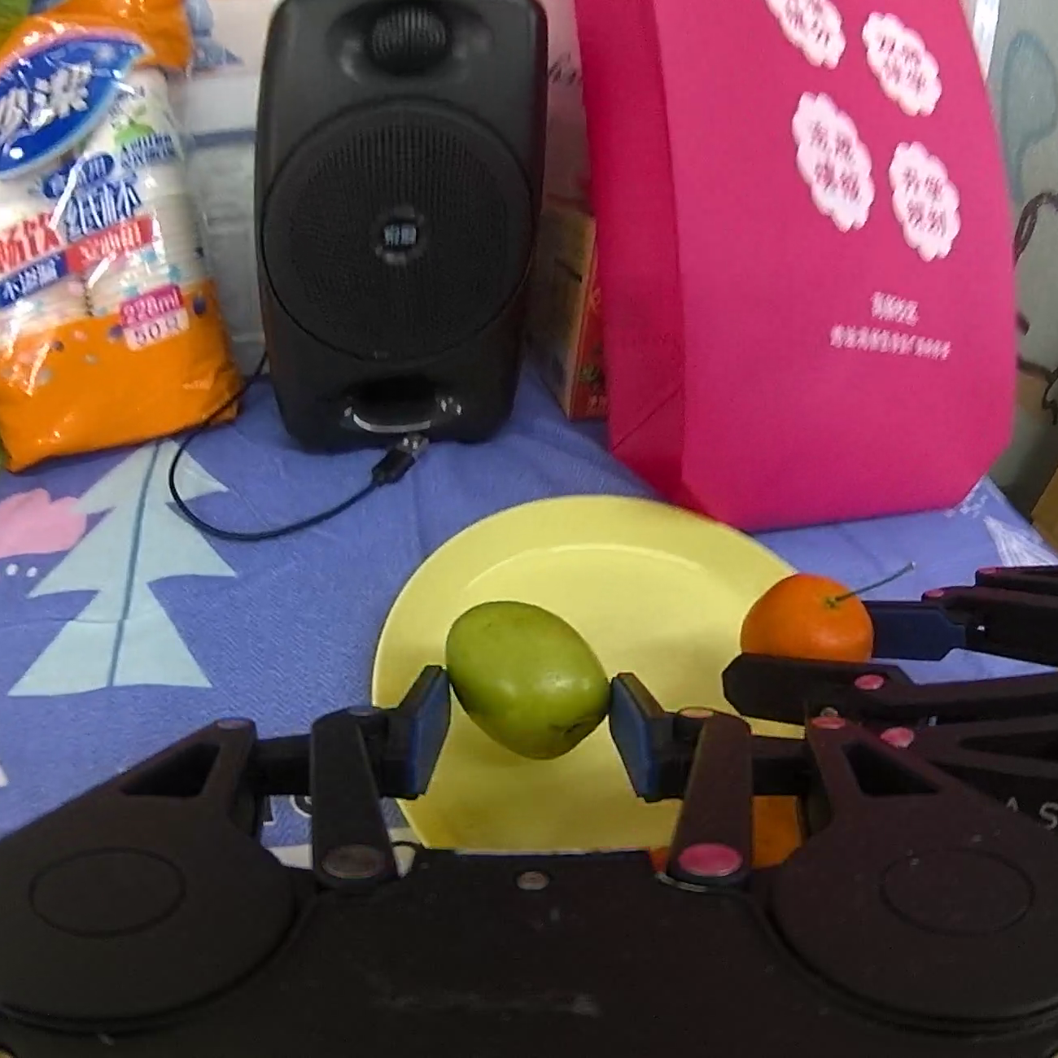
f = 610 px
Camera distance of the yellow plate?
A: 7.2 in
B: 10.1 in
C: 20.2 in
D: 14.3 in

B

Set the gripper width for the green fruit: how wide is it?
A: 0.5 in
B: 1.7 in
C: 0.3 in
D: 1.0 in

B

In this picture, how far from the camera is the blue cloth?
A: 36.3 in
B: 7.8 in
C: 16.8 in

B

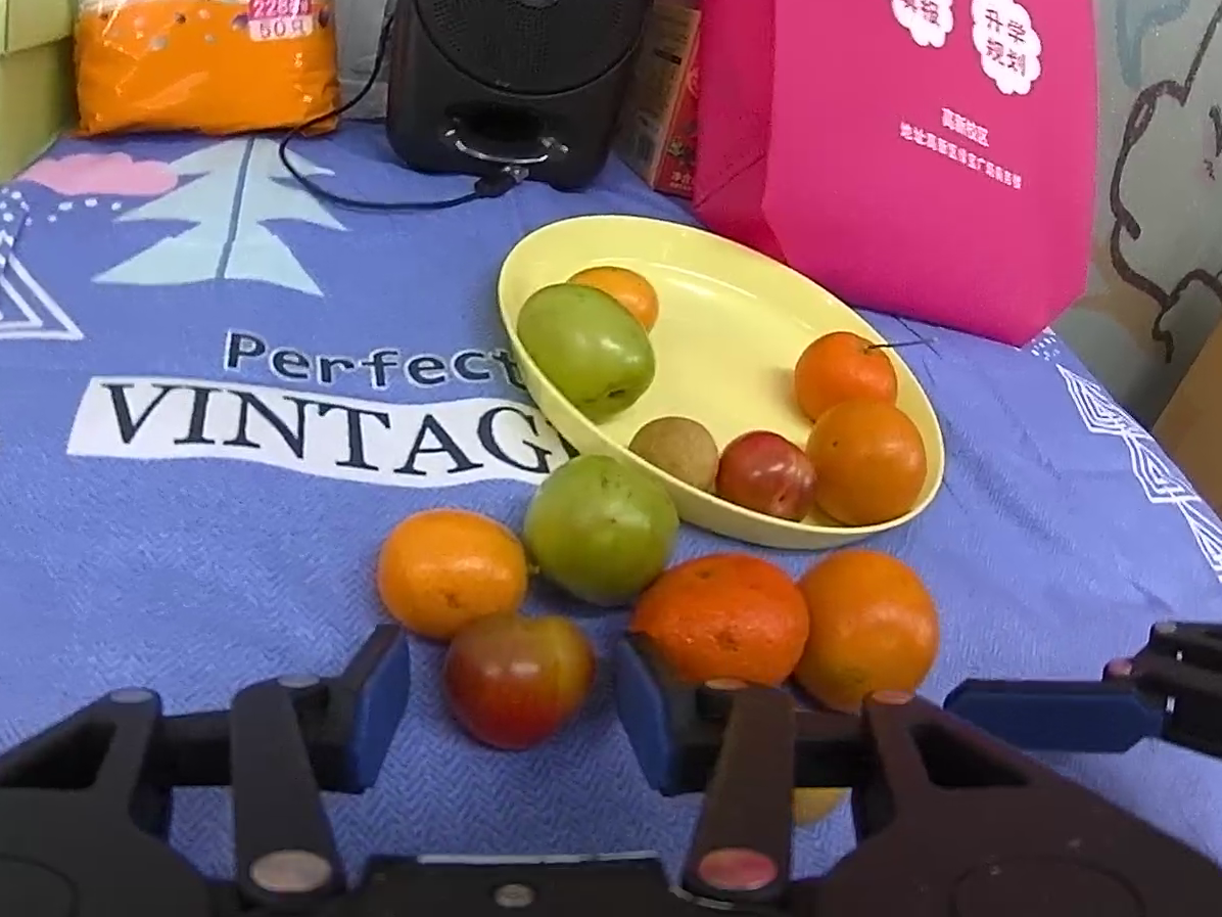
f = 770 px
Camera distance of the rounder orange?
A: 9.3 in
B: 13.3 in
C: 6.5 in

C

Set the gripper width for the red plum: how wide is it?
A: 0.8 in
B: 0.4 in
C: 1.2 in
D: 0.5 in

C

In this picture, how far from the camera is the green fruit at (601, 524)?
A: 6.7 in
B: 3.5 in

A

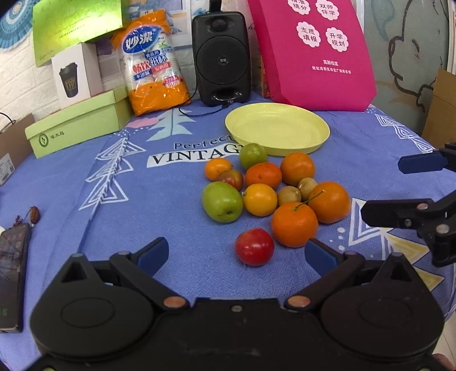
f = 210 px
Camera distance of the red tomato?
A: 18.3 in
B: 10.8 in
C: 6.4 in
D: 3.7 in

C

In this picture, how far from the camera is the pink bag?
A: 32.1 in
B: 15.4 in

B

